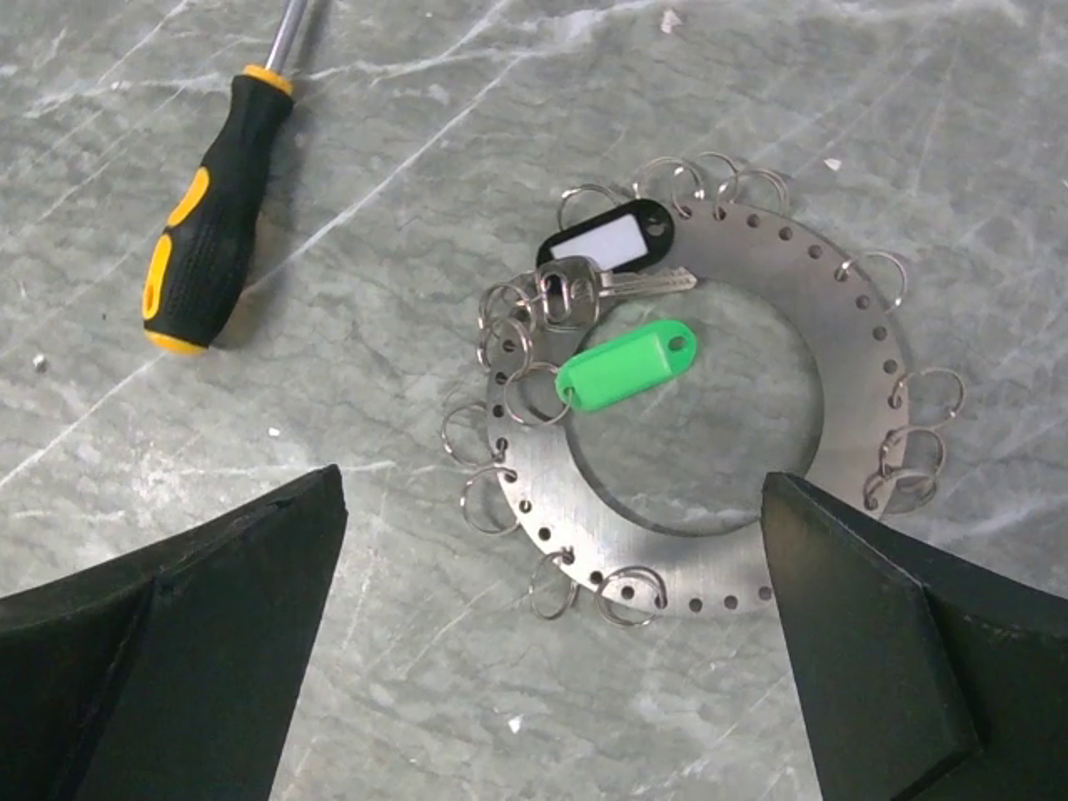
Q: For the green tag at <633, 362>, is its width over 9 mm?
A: Yes.
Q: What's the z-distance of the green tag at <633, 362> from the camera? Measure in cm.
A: 24.0 cm.
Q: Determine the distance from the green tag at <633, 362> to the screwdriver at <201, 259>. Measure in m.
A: 0.148 m.
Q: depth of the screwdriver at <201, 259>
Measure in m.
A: 0.240 m.
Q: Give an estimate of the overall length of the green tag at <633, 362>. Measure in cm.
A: 4.9 cm.
